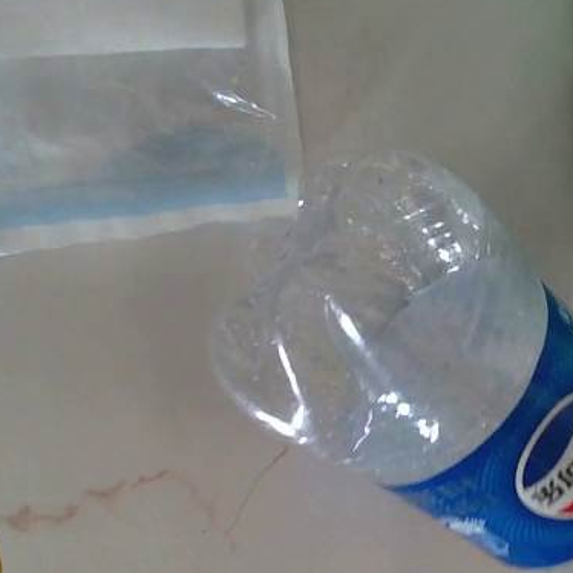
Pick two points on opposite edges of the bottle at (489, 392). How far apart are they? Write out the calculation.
Physical size ≈ 4.9 cm
Edges: (418, 506), (552, 294)
Apparent size = √((552 − 418)² + (506 − 294)²) = 251 px
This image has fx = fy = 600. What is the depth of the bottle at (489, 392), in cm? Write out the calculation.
Depth = focal length × physical size ÷ apparent size = 600 × 4.9 ÷ 251 = 11.7 cm
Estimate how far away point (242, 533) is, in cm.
16.9
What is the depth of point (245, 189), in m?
0.150
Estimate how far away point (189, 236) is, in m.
0.152
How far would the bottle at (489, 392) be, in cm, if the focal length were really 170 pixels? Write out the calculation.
Depth = focal length × physical size ÷ apparent size = 170 × 4.9 ÷ 251 = 3.3 cm
